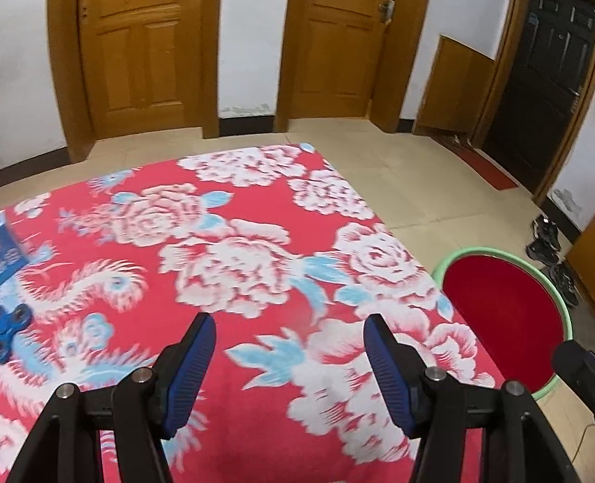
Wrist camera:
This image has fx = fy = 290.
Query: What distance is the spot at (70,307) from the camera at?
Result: approximately 203 mm
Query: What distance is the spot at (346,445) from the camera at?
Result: approximately 161 mm
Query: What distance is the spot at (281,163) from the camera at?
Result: approximately 413 mm
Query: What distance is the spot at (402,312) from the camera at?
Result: approximately 246 mm
